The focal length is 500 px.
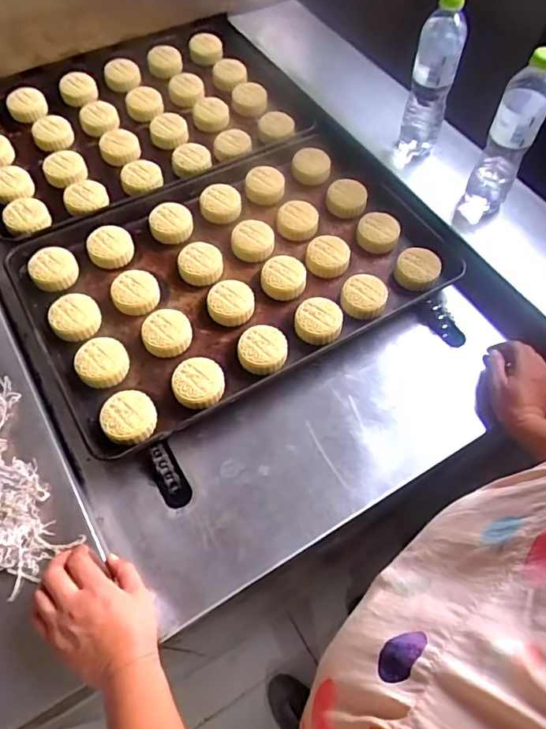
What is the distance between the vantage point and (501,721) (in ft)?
0.642

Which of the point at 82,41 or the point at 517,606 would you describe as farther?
the point at 82,41

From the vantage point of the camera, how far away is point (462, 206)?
833 millimetres

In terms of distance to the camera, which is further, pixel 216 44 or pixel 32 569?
pixel 216 44

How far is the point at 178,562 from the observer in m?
0.583

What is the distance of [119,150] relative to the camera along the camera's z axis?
2.919 ft

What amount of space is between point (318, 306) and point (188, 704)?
1.048 meters

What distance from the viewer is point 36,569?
52.5cm

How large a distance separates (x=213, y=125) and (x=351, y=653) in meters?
0.929

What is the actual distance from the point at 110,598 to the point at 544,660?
0.385 m

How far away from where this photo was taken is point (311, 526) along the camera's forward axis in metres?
0.604

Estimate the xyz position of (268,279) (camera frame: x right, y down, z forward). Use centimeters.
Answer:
(-0.6, -12.7, 75.3)

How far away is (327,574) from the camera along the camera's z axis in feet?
3.956

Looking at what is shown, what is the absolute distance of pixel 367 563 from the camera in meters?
1.226

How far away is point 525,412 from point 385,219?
1.245 feet

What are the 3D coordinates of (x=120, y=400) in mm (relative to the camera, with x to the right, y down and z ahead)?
(-193, 45, 635)

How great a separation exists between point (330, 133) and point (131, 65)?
1.396 feet

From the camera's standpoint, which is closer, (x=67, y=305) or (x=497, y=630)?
(x=497, y=630)

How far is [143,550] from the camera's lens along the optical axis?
591 mm

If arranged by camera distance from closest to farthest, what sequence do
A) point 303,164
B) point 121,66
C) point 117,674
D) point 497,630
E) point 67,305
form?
point 497,630, point 117,674, point 67,305, point 303,164, point 121,66

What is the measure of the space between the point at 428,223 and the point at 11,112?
78.1 cm

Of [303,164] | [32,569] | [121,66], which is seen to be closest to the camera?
[32,569]

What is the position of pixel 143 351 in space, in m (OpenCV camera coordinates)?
(-0.183, -0.017, 0.708)
